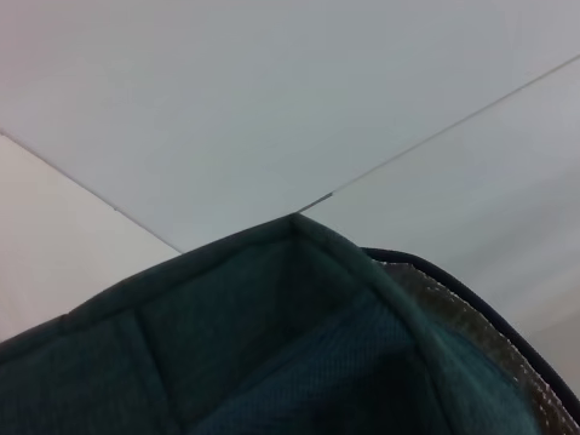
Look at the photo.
What's the as-the-crow-flies distance from the point at column 95, row 262 to the point at column 231, row 87 in centimeters? Leave out the unit. 14.8
Not the pixel distance, the real one: how far is the point at column 491, row 46 from the point at column 354, row 74 in centimeters? Leave out the unit. 12.3
Work out how far the point at column 13, row 12 is from the camera's viewpoint. I need it in centimeters. Leave out the unit. 38.8
